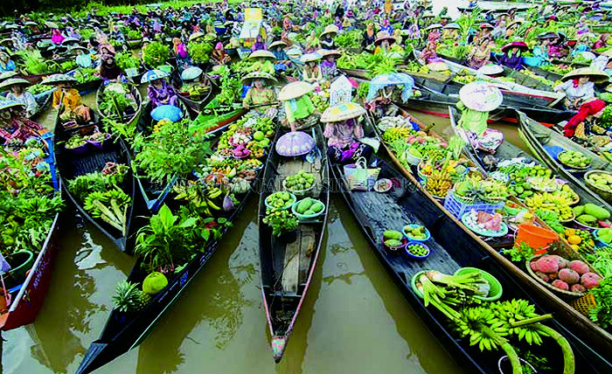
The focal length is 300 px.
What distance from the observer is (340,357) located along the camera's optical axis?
4260 mm

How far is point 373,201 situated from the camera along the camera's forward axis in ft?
21.4

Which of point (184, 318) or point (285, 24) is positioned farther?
point (285, 24)

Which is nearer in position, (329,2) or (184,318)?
(184,318)

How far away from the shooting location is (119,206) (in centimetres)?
573

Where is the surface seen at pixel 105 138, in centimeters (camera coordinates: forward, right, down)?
(807, -535, -129)

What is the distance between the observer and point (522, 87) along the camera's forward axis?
10434 mm

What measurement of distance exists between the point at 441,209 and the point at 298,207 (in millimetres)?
2513

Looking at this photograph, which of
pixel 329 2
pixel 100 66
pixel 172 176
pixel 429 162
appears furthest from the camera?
pixel 329 2

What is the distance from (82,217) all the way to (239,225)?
3.26 meters

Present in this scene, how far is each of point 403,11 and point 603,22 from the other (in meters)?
13.6

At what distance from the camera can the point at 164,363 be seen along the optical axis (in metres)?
4.22

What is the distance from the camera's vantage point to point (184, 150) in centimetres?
467

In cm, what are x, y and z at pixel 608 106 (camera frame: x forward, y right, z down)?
(820, 814, -218)

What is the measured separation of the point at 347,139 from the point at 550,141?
5.32m

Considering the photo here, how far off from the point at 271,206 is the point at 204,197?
1.33 m

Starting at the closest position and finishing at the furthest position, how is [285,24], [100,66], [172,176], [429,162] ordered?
[172,176] < [429,162] < [100,66] < [285,24]

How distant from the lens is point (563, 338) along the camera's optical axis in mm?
3356

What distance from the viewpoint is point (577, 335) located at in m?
3.74

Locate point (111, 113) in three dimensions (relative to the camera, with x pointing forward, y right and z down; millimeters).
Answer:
(9274, -5960, -2263)

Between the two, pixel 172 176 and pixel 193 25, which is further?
pixel 193 25

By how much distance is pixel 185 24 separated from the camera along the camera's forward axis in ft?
72.9

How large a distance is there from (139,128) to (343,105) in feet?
19.6
